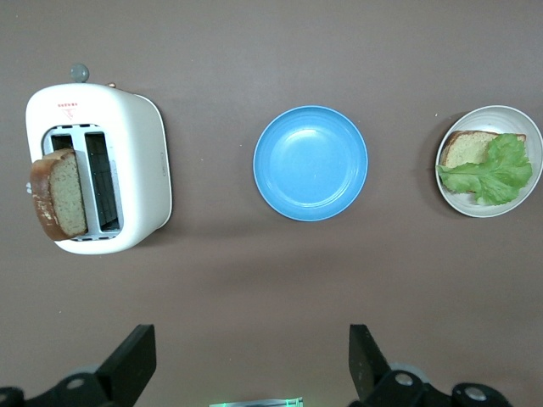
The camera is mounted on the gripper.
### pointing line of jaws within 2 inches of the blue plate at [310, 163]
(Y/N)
N

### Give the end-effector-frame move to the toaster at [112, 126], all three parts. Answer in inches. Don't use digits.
left by eight inches, up by six inches and forward by ten inches

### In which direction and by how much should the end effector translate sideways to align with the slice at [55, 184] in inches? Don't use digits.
left by nine inches

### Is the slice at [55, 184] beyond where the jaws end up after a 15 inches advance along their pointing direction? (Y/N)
N

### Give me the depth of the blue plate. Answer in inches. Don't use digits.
twenty-three inches

